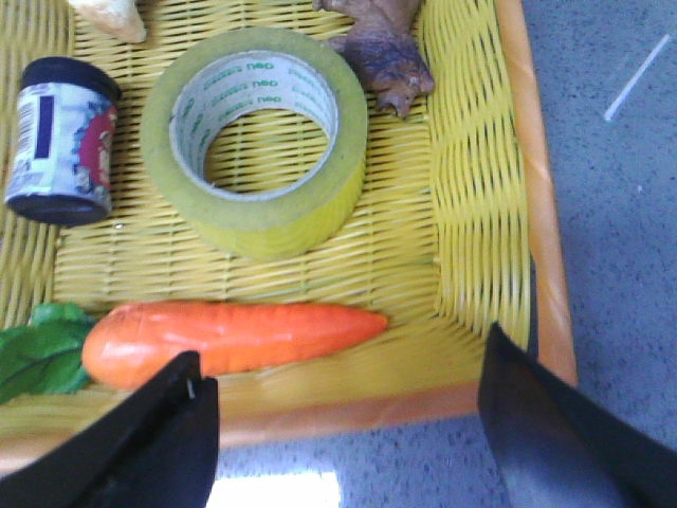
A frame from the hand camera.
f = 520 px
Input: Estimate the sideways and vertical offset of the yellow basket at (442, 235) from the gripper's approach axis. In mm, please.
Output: Right by 53 millimetres and down by 24 millimetres
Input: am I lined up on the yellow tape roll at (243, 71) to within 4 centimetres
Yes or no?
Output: No
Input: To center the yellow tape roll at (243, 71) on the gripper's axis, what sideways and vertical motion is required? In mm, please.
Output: Left by 52 millimetres and up by 58 millimetres
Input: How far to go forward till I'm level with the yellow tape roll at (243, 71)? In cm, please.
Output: 19.0 centimetres
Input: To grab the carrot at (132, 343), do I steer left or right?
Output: Left
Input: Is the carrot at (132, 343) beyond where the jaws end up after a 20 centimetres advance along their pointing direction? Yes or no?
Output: No
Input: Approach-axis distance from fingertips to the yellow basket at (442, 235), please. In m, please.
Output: 0.165 metres
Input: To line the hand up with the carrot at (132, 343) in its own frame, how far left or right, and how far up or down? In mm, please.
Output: Left by 94 millimetres and down by 53 millimetres
